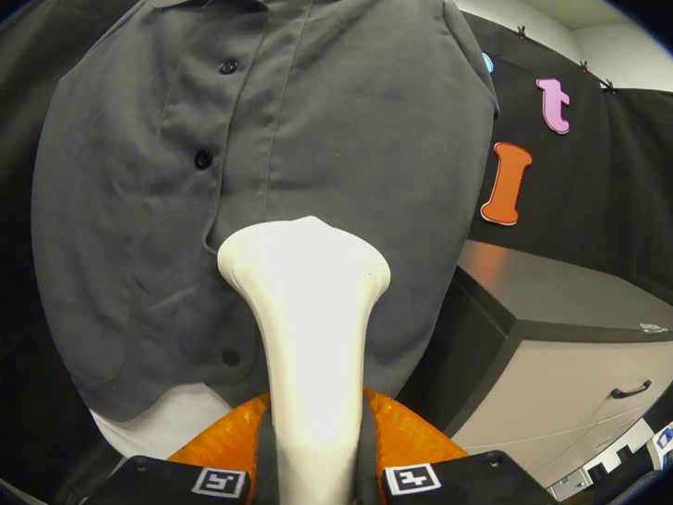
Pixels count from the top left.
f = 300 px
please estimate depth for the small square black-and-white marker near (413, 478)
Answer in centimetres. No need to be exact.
6 centimetres
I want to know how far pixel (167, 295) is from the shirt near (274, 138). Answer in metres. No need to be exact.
0.17 metres
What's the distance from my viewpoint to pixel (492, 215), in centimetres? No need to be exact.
96 centimetres
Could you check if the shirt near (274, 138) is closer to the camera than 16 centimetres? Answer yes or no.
no
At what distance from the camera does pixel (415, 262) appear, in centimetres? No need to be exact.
24 centimetres
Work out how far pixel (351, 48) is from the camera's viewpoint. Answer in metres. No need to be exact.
0.22 metres
